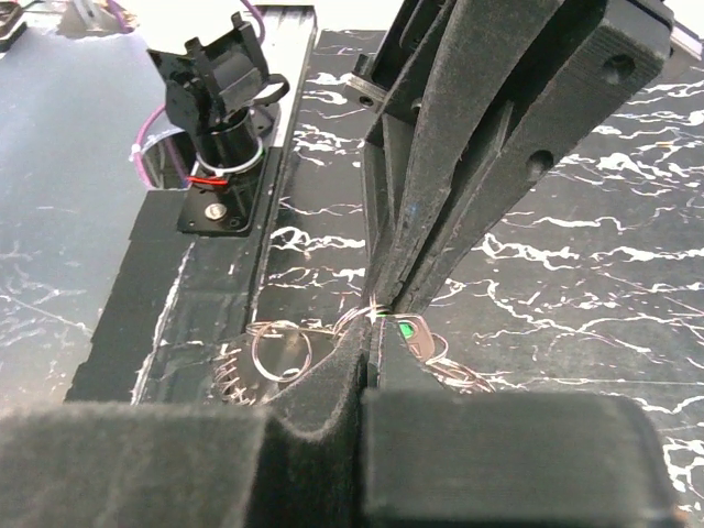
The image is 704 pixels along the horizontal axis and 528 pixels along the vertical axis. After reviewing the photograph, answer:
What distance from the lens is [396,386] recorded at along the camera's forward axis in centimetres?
8.8

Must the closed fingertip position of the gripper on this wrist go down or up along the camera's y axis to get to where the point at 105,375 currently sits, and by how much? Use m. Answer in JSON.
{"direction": "down", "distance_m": 0.067}

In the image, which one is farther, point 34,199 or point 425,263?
point 34,199

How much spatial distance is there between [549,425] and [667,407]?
1.274ft

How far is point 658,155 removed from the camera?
48.8 centimetres

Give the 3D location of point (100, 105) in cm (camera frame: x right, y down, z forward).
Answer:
(-29.6, -18.8, 59.5)

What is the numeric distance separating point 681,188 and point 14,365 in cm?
62.6

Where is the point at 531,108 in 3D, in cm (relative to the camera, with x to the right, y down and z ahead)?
(4.9, -4.3, 12.6)

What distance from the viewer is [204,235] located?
46.5cm

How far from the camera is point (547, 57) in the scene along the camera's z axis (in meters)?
0.123

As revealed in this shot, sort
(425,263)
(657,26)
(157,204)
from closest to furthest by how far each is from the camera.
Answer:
(657,26), (425,263), (157,204)

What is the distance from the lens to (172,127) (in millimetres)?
561

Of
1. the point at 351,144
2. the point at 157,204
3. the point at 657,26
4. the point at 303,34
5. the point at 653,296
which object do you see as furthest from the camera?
the point at 303,34

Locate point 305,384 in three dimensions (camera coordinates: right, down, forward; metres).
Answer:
(-0.009, 0.023, 0.093)

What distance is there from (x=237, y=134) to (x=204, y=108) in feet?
0.166

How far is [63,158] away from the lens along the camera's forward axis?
541 millimetres

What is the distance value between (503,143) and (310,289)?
0.987ft

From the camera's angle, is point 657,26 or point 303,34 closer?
point 657,26

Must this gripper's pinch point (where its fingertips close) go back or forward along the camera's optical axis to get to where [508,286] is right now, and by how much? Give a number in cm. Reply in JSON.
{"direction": "forward", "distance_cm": 25.7}

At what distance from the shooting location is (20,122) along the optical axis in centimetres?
58.3

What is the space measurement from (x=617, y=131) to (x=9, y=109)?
2.322ft

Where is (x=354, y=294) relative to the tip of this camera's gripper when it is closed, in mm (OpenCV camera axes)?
(-4, 7, 265)

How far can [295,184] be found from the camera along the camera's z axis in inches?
19.56

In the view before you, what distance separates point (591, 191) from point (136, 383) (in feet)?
1.465

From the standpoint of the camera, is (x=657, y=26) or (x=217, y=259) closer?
(x=657, y=26)

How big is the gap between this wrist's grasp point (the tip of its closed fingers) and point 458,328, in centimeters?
25.3

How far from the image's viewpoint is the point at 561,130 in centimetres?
12.9
